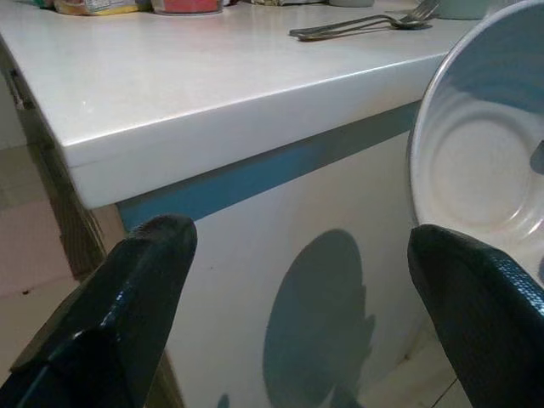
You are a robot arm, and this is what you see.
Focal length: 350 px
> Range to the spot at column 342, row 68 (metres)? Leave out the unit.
0.247
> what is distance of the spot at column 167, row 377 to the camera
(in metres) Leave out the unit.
0.327
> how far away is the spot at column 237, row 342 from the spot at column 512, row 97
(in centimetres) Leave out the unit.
30.4
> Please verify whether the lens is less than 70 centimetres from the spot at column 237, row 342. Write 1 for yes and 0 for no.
1
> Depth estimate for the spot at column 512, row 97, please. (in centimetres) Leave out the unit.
21.4
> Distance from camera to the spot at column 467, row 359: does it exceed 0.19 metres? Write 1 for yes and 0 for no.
0
